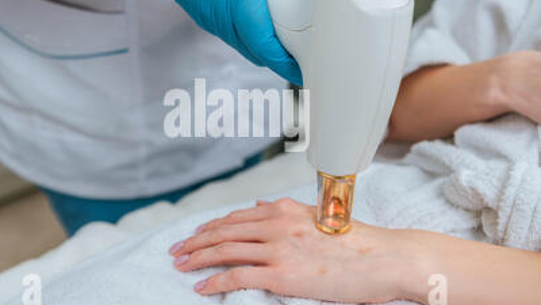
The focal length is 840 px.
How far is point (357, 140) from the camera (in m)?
0.56
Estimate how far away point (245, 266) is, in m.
0.67
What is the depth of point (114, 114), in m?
0.90
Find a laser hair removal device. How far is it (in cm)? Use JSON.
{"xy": [345, 56], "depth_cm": 53.1}
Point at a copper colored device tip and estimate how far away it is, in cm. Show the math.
Location: (334, 202)
Edges: (333, 233), (336, 176)
Size in the image = √((336 − 333)² + (233 − 176)²) = 57 px
True size ≈ 4.4 cm
Depth = focal length × true size / size in the image = 840 × 4.4 / 57 = 64.8 cm
